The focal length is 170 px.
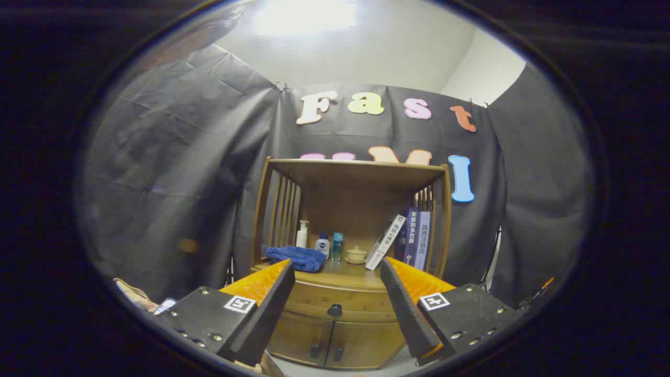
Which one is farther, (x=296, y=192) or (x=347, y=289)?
(x=296, y=192)

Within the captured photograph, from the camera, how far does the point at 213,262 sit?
60.8cm

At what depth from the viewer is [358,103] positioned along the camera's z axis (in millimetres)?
1027

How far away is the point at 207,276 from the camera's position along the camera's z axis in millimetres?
543

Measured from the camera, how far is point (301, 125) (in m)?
1.022

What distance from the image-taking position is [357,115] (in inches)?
39.17

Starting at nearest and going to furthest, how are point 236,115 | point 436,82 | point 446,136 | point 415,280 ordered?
point 415,280 < point 236,115 < point 446,136 < point 436,82

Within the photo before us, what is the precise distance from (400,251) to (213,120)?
42.41 inches

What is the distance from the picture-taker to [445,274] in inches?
26.60

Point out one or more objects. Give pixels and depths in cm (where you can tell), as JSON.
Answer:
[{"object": "countertop", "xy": [345, 275], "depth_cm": 48.1}, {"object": "closed drawer", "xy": [335, 302]}]

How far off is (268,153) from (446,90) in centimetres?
189.9

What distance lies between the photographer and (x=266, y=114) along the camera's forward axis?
98.1 centimetres

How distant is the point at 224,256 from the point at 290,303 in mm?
490

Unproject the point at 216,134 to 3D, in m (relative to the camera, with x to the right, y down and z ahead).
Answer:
(-0.601, -0.341, 0.621)

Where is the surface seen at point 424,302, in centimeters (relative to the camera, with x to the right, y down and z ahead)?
(4.3, 6.2, 6.2)

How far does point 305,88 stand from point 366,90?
1.610 ft

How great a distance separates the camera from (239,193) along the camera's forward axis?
81.5 cm

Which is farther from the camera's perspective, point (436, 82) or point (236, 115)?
point (436, 82)
